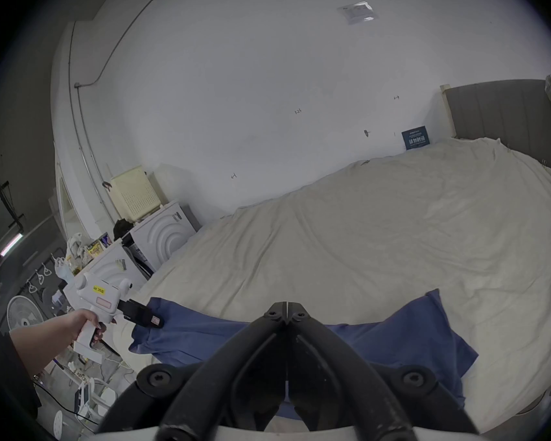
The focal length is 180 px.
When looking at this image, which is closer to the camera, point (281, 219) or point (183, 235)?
point (281, 219)

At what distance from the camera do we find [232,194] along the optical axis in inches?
56.80

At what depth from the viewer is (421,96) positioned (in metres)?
0.699

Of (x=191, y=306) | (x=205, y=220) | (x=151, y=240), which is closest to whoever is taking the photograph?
(x=191, y=306)

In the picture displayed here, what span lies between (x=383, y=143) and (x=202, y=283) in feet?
3.925

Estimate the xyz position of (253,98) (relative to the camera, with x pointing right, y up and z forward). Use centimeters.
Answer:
(-15.3, 79.6, 103.7)

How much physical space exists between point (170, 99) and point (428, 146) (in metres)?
1.910

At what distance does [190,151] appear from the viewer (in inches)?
54.02

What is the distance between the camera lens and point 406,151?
84.7 cm

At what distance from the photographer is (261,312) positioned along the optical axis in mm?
371

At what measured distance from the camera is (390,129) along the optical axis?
0.879 m

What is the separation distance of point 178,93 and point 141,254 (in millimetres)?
1276

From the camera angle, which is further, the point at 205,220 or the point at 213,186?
the point at 205,220

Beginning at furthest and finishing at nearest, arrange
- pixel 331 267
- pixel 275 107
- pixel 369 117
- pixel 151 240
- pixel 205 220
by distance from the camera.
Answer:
pixel 205 220 → pixel 151 240 → pixel 275 107 → pixel 369 117 → pixel 331 267

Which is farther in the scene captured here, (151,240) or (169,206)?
(169,206)

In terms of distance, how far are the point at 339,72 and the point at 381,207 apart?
89.8 centimetres

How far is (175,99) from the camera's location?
1.168 meters

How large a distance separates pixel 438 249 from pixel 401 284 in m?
0.114

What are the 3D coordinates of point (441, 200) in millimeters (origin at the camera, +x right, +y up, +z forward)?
(439, 55, 355)

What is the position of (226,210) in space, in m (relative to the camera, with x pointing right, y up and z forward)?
(-0.420, 0.088, 1.540)

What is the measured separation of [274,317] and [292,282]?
33.9 centimetres

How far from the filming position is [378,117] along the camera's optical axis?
87.3 centimetres

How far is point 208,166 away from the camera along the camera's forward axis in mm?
1388
